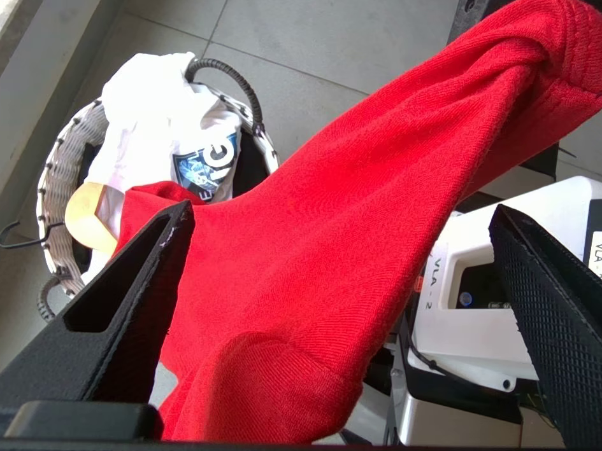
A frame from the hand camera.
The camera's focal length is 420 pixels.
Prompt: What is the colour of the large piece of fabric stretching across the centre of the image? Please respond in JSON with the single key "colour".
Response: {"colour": "red"}

Prompt: Please report the distance between the lens and the laundry basket at (57, 182). Answer in cm.
Response: About 63.2 cm

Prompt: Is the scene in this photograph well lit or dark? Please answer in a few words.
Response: Well lit

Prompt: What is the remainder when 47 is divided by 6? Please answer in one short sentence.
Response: The remainder is 5.

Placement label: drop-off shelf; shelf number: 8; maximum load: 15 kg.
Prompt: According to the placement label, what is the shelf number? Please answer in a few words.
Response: Shelf number 8

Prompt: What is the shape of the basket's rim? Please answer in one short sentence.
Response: The rim of the basket is round.

